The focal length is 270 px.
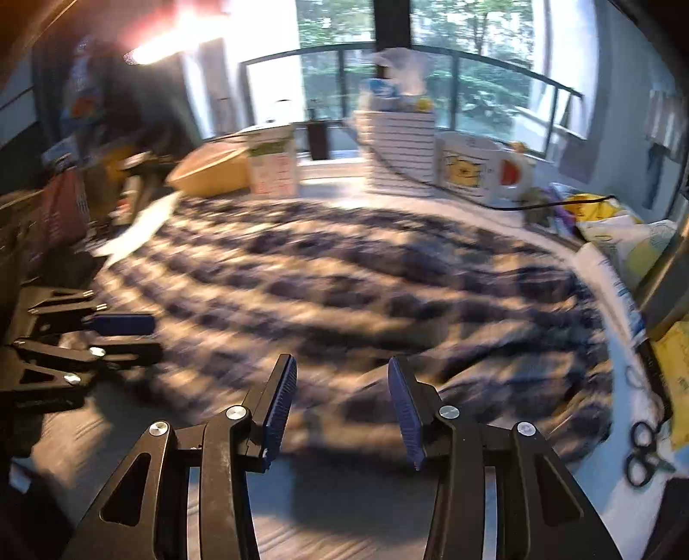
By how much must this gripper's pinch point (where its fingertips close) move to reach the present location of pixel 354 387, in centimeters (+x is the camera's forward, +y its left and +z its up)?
(1.7, -0.6, -1.7)

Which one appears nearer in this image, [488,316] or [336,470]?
[336,470]

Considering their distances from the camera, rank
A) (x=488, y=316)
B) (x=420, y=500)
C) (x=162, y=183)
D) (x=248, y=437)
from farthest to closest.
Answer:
1. (x=162, y=183)
2. (x=488, y=316)
3. (x=420, y=500)
4. (x=248, y=437)

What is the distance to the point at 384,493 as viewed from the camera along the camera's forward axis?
11.7 centimetres

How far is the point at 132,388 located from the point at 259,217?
220 mm

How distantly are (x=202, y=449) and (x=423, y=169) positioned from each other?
34.9cm

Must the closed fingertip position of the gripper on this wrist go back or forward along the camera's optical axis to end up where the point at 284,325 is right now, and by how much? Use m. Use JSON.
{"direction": "forward", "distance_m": 0.051}

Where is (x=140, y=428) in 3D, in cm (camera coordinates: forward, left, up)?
(14.1, 15.7, -10.4)

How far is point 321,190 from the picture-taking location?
0.368m

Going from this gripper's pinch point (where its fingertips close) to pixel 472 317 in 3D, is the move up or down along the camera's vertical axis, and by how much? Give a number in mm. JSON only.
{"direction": "up", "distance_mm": 22}

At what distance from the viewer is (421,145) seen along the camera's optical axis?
278 mm

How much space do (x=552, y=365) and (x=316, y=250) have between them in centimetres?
20.2

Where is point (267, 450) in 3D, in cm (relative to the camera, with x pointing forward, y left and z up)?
(6.5, 2.2, -4.5)

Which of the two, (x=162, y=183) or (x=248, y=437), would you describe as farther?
(x=162, y=183)

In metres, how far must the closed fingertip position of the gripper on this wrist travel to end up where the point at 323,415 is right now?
0.034

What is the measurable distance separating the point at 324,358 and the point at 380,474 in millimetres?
79

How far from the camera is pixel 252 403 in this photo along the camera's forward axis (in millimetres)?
81

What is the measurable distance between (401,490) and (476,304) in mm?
127

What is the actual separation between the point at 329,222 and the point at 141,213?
1.379 ft

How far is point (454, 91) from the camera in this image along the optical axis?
1273mm

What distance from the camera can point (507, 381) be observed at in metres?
0.131

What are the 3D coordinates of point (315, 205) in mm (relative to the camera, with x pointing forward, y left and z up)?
(282, 29, 99)

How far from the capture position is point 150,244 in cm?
29.4

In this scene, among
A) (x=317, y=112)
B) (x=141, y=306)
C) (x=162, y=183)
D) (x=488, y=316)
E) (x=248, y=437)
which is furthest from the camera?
(x=162, y=183)

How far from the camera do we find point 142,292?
0.738ft

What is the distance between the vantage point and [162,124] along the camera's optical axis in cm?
35.2

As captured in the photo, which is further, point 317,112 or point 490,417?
point 317,112
